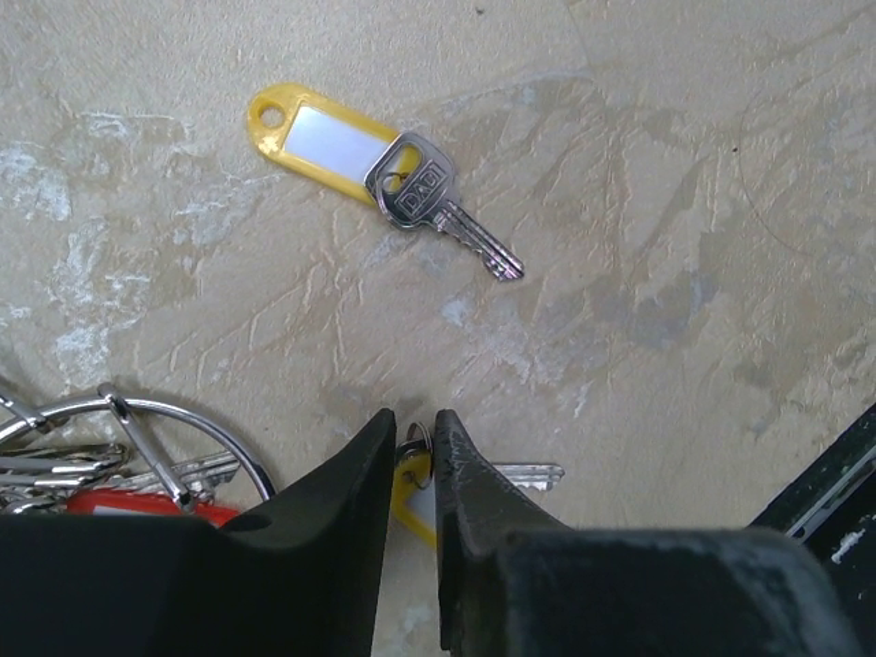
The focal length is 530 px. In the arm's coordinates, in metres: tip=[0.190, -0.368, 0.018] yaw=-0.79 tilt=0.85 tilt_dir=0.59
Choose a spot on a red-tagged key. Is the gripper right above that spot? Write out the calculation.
Red-tagged key: pixel (96, 503)
Where the gripper would land: (411, 419)
Error right in the picture ≈ -0.081 m
Error up in the picture ≈ -0.019 m
Picture right, in the arm's axes = (cos(yaw), sin(yaw)) = (cos(-0.79), sin(-0.79)) = (0.704, -0.710)
Picture up, in the arm's axes = (-sin(yaw), cos(yaw)) = (0.710, 0.704)
Move = error right × picture right + error up × picture up = -0.081 × (0.704, -0.710) + (-0.019) × (0.710, 0.704) = (-0.071, 0.044) m
New position = tip + move = (0.190, -0.368) + (-0.071, 0.044) = (0.119, -0.324) m
Distance to move = √((-0.071)² + 0.044²) = 0.084 m
Lined up (within 0.02 m)? 0.084 ≥ 0.02, so no
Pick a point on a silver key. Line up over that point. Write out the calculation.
Silver key: pixel (420, 199)
Where the gripper would land: (411, 419)
Error right in the picture ≈ 0.002 m
Error up in the picture ≈ 0.062 m
Picture right, in the arm's axes = (cos(yaw), sin(yaw)) = (cos(-0.79), sin(-0.79)) = (0.704, -0.710)
Picture up, in the arm's axes = (-sin(yaw), cos(yaw)) = (0.710, 0.704)
Move = error right × picture right + error up × picture up = 0.002 × (0.704, -0.710) + 0.062 × (0.710, 0.704) = (0.045, 0.042) m
New position = tip + move = (0.190, -0.368) + (0.045, 0.042) = (0.235, -0.326) m
Distance to move = √(0.045² + 0.042²) = 0.062 m
Lined up before the move (within 0.02 m)? 0.062 ≥ 0.02, so no
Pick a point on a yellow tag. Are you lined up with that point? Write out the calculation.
Yellow tag: pixel (303, 130)
Where the gripper would land: (411, 419)
Error right in the picture ≈ -0.031 m
Error up in the picture ≈ 0.078 m
Picture right, in the arm's axes = (cos(yaw), sin(yaw)) = (cos(-0.79), sin(-0.79)) = (0.704, -0.710)
Picture up, in the arm's axes = (-sin(yaw), cos(yaw)) = (0.710, 0.704)
Move = error right × picture right + error up × picture up = -0.031 × (0.704, -0.710) + 0.078 × (0.710, 0.704) = (0.034, 0.077) m
New position = tip + move = (0.190, -0.368) + (0.034, 0.077) = (0.224, -0.291) m
Distance to move = √(0.034² + 0.077²) = 0.084 m
Lined up (within 0.02 m)? 0.084 ≥ 0.02, so no
